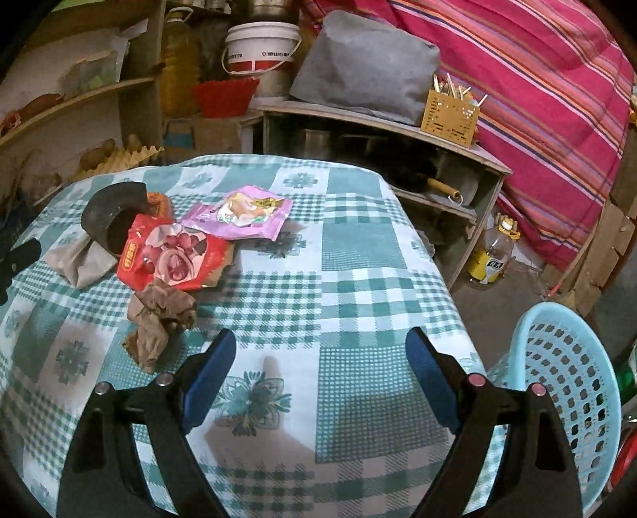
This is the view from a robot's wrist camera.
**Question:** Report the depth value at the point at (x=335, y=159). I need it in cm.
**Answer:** 82.8

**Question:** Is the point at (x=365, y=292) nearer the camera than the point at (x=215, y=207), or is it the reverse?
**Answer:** point at (x=365, y=292)

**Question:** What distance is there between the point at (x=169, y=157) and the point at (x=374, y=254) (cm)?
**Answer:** 79.7

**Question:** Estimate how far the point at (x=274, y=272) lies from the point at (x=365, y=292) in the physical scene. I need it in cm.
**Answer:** 7.9

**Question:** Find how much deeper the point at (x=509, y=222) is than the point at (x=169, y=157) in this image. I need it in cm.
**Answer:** 11.2

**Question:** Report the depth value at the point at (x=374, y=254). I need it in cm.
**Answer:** 23.2

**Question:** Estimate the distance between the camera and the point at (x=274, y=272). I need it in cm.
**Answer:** 20.8

